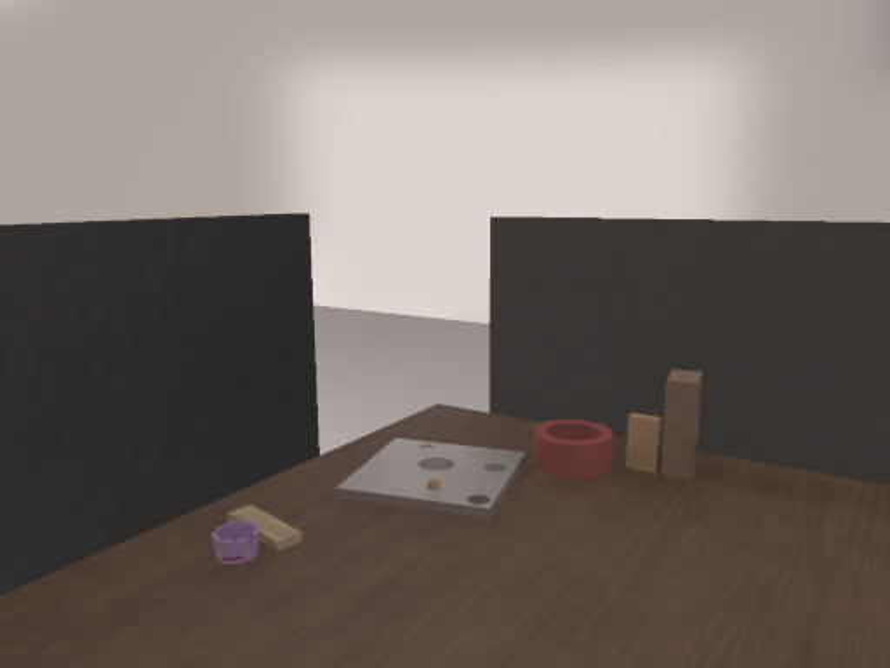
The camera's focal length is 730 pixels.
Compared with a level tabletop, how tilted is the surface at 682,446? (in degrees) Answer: approximately 90°
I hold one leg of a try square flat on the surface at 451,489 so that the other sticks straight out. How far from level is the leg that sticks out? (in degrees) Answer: approximately 90°
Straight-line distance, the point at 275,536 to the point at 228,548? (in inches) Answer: approximately 2 in
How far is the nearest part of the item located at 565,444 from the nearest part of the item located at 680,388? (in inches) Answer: approximately 3 in
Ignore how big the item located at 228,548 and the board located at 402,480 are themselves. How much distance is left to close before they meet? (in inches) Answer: approximately 6 in
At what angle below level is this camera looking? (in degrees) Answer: approximately 11°
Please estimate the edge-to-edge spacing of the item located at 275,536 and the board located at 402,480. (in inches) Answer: approximately 4 in
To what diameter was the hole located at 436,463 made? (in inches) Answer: approximately 2 in
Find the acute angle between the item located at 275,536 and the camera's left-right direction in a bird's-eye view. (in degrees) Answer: approximately 45°
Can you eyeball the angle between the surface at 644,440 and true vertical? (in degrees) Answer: approximately 0°
